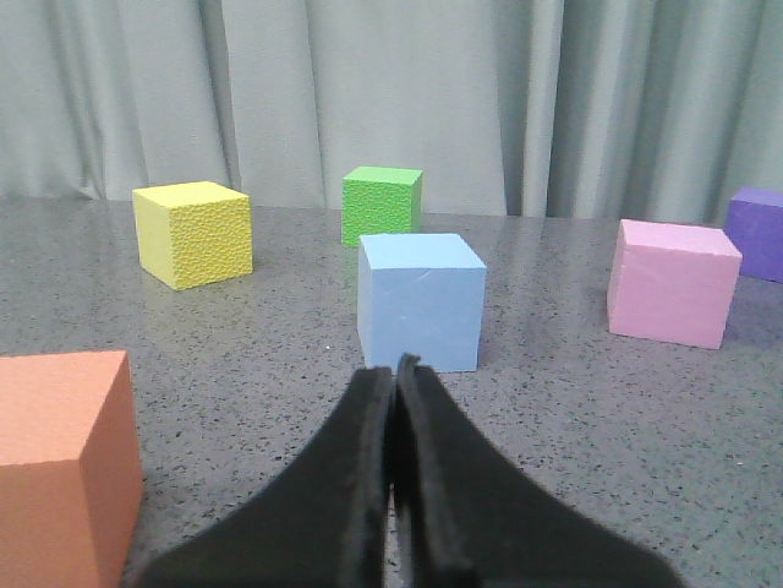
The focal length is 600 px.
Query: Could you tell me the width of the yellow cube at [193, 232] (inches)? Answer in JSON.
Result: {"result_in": 3.3}
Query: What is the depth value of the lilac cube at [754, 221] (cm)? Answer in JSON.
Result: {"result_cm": 47.6}
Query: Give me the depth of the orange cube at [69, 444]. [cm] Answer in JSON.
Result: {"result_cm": 16.1}
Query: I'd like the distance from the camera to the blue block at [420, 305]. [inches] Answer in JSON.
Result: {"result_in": 12.1}
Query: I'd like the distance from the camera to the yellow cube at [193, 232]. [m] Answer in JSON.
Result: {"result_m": 0.413}
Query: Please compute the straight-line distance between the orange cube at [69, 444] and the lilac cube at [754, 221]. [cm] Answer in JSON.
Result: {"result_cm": 49.3}
